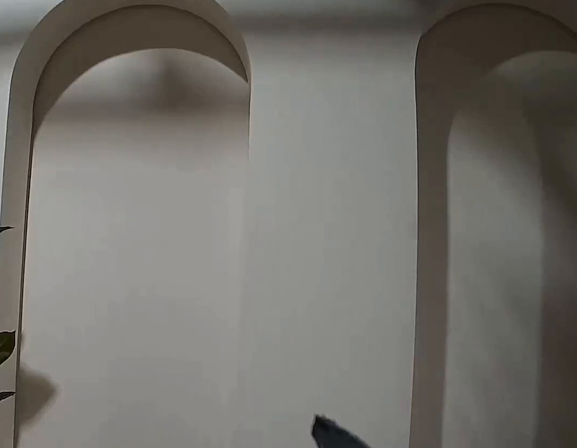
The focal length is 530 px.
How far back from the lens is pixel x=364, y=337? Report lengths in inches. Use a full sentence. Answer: The distance from the camera to pixel x=364, y=337 is 61.4 in.
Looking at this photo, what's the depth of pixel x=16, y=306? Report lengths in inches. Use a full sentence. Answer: Pixel x=16, y=306 sits 64.9 in from the camera.
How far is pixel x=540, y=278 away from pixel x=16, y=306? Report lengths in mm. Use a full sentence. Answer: Between pixel x=540, y=278 and pixel x=16, y=306, the distance is 1750 mm.
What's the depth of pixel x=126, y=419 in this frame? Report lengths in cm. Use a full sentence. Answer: The distance from the camera to pixel x=126, y=419 is 165.2 cm.
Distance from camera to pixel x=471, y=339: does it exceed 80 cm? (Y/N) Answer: Y
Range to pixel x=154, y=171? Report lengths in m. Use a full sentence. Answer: Pixel x=154, y=171 sits 1.806 m from the camera.
